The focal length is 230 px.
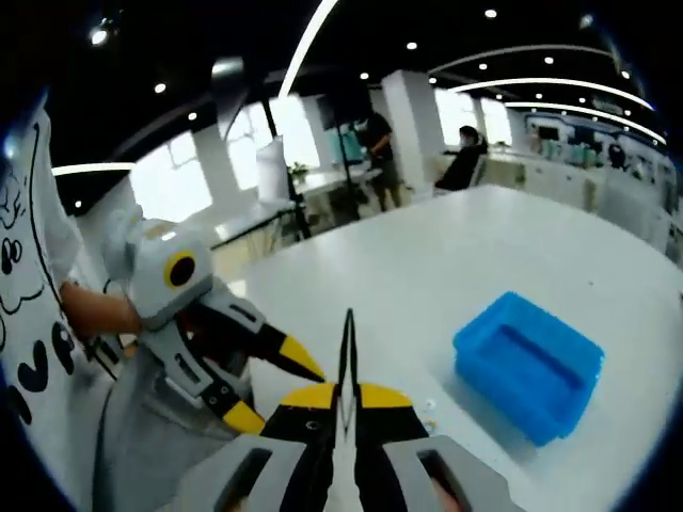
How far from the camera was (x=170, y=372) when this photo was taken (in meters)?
0.11

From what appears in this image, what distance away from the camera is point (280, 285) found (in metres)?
0.51

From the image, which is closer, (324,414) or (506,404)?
(324,414)

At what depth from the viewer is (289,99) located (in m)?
3.25

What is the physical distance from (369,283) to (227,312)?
30.8 cm

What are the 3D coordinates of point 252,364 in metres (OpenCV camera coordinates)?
(-0.145, 0.145, 0.315)

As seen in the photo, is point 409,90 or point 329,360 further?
point 409,90

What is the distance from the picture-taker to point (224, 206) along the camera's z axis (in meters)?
3.66

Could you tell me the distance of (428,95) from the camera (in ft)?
9.33

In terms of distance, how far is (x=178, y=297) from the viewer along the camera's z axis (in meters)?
0.13

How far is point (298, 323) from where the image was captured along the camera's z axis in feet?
1.25

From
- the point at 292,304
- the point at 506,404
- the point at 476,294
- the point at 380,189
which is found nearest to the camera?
the point at 506,404

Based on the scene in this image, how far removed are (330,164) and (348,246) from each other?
4.00m

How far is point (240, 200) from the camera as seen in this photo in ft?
12.24

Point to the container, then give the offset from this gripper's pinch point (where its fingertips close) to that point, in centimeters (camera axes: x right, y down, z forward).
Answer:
[528, 364], offset (22.3, 5.2, 6.7)

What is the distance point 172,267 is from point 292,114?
4.50 meters

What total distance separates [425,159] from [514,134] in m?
3.23

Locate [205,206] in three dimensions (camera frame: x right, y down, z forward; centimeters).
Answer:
(-260.3, -122.6, 353.9)

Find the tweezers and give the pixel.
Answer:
(347,353)
